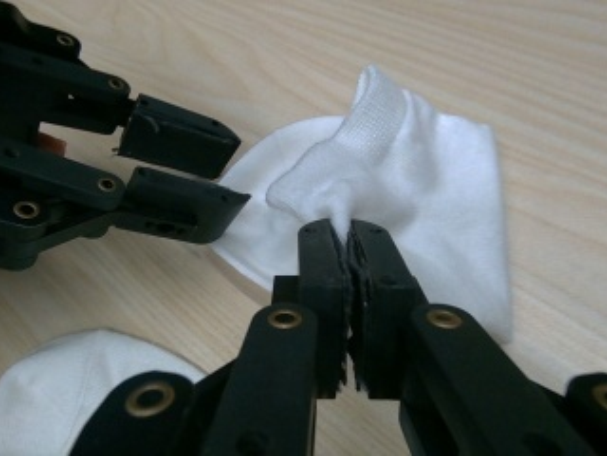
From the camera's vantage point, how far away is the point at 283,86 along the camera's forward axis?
0.193 m

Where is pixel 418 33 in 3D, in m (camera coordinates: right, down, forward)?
(0.055, -0.093, 0.196)

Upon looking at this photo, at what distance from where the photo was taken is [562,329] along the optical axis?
0.421ft

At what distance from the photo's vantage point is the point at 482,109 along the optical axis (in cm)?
17.0

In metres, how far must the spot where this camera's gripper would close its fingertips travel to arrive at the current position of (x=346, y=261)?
0.023

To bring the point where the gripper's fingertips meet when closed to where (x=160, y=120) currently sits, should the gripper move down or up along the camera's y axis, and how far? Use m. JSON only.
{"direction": "up", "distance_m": 0.044}

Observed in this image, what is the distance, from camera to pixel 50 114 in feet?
0.443

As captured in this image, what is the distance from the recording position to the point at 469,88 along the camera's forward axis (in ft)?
0.578

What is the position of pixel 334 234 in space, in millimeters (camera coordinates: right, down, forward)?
(7, 2, 96)

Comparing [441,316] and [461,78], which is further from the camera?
[461,78]

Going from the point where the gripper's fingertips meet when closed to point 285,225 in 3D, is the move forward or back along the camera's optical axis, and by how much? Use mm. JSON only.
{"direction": "forward", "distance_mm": 36}

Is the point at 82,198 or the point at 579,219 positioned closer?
the point at 82,198

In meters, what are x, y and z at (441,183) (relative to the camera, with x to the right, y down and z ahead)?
(0.045, -0.014, 0.134)

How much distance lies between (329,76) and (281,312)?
148 mm

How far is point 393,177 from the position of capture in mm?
119

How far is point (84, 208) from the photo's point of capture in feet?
0.375

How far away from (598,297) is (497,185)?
0.047 meters

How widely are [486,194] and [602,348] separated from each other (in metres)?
0.058

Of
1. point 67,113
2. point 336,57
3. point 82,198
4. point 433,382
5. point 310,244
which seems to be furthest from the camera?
point 336,57

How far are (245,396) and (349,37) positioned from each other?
19.0 cm

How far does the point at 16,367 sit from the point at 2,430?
0.065 ft

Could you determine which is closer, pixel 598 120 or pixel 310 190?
pixel 310 190

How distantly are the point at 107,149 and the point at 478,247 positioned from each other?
6.52 inches

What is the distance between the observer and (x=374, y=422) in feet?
0.409

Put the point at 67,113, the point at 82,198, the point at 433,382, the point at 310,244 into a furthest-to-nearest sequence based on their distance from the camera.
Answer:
the point at 67,113 > the point at 82,198 > the point at 310,244 > the point at 433,382

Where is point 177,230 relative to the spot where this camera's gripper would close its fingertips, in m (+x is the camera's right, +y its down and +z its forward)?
(-0.050, -0.006, 0.023)

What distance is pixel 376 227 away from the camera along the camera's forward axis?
0.304 feet
